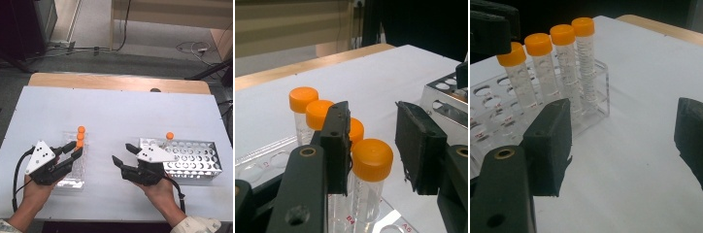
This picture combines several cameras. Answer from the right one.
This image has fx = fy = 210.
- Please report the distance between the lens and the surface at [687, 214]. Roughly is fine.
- around 7 in
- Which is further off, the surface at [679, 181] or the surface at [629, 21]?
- the surface at [629, 21]
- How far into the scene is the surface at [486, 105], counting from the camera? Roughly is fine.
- around 8 in
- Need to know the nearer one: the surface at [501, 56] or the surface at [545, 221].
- the surface at [501, 56]
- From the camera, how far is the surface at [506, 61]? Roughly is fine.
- around 6 in
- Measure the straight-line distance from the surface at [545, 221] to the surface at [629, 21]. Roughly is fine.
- around 21 in
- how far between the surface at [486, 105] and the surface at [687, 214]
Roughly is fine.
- around 8 in
